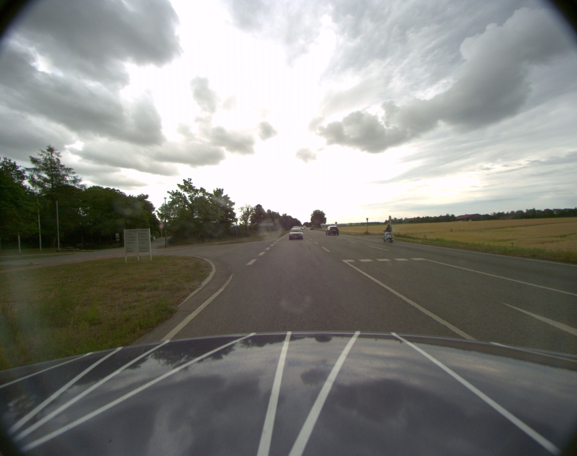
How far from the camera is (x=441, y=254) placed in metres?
11.0

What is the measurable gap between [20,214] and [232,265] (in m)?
25.2

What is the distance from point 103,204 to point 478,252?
5647cm

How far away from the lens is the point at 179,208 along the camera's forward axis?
3144cm

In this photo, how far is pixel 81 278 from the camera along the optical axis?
287 inches

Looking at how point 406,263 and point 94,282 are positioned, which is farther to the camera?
point 406,263

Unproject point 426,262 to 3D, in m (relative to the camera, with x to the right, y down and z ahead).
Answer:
(5.88, 1.40, 8.69)

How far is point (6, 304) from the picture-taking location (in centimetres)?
470

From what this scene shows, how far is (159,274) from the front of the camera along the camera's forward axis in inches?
297

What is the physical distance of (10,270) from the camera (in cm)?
1230

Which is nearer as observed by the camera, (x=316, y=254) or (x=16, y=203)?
(x=316, y=254)

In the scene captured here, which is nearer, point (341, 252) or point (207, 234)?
point (341, 252)

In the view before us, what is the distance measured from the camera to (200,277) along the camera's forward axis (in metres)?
6.63

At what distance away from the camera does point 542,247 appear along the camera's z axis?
1257 centimetres

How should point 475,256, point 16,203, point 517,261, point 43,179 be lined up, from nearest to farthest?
point 517,261
point 475,256
point 16,203
point 43,179

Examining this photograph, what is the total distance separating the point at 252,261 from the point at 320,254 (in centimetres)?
414

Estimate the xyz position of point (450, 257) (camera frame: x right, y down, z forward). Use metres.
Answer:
(7.93, 1.33, 9.98)

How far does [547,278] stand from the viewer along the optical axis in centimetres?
586

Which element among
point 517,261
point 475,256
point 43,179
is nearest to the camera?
point 517,261

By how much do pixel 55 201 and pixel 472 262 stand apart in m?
49.7

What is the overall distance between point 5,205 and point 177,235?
1597 centimetres

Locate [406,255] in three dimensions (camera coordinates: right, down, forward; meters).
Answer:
(6.33, 1.36, 11.00)

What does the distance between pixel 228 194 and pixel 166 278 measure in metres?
35.2
